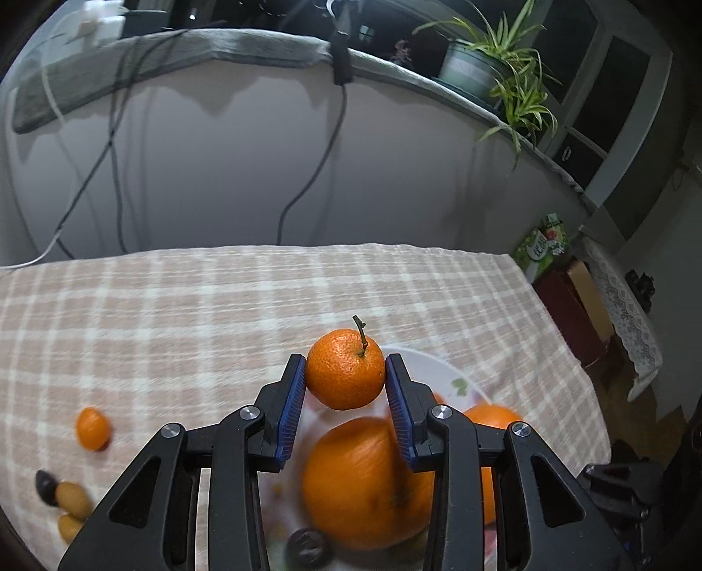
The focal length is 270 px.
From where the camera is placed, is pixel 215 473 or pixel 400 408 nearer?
pixel 215 473

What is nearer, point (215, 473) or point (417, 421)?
point (215, 473)

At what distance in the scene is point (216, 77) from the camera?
0.664 ft

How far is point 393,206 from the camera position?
460 millimetres

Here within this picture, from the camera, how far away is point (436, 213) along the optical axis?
505mm

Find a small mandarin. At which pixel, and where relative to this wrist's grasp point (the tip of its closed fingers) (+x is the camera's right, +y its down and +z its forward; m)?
[345, 370], offset (0.000, -0.002, -0.022)

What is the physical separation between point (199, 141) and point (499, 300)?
1.428 ft

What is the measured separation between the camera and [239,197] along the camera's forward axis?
0.347 metres

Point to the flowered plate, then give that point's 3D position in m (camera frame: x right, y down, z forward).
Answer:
(465, 386), at (0.088, 0.070, 0.178)

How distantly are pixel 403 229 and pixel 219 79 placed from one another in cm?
41.6

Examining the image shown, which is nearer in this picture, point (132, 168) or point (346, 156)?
point (132, 168)

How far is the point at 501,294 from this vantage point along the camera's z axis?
0.329 metres

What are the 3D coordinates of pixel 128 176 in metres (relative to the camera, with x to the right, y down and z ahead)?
(-0.287, -0.152, 0.246)

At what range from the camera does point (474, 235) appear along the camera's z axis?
1.986ft

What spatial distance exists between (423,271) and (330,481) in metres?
0.248

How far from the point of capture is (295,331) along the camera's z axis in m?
0.201

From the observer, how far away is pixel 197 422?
0.135 metres

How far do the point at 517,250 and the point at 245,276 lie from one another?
0.808 meters

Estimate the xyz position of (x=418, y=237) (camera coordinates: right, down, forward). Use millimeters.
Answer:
(154, -115, 551)

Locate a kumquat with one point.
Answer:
(91, 428)
